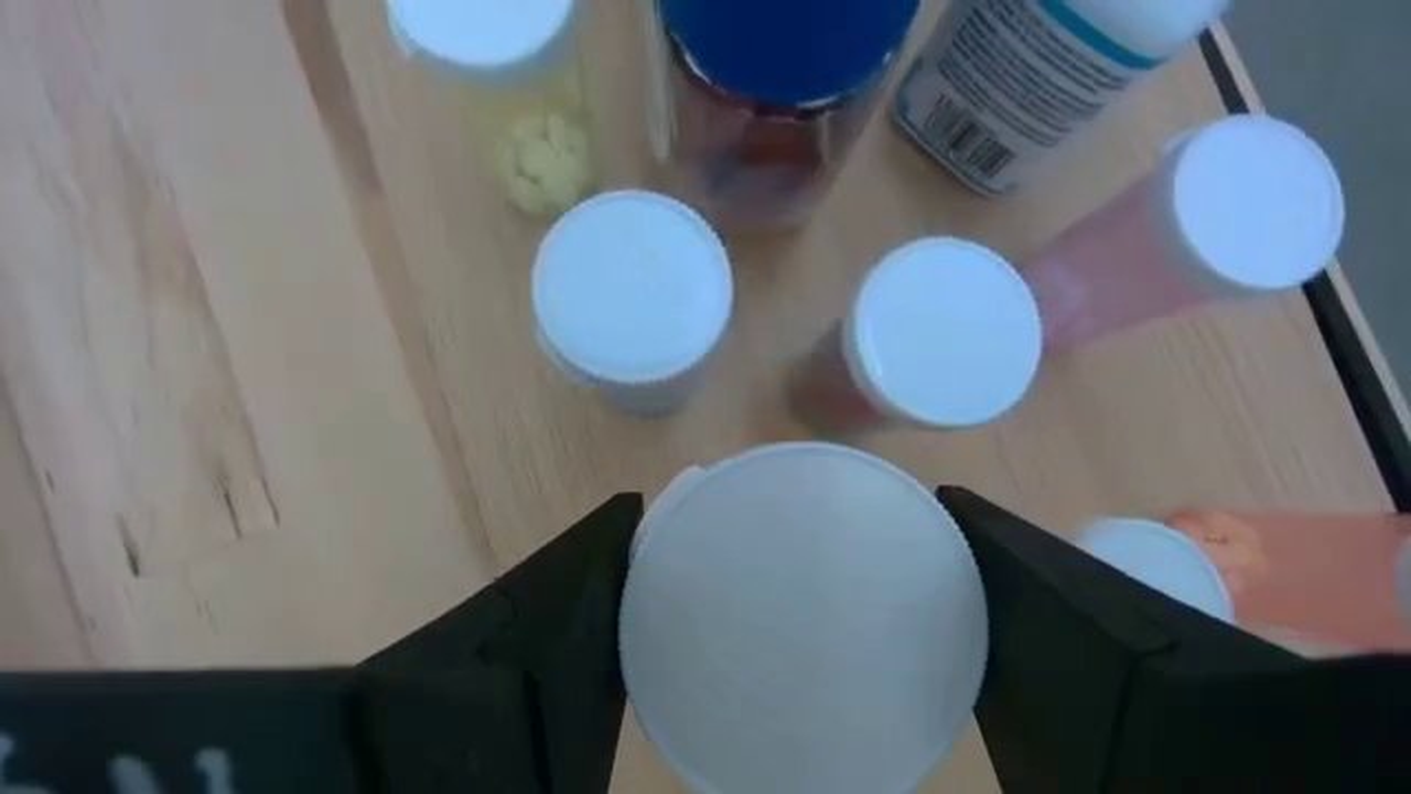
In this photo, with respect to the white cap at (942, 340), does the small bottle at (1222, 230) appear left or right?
right
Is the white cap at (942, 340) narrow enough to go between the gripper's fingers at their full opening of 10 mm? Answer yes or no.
no
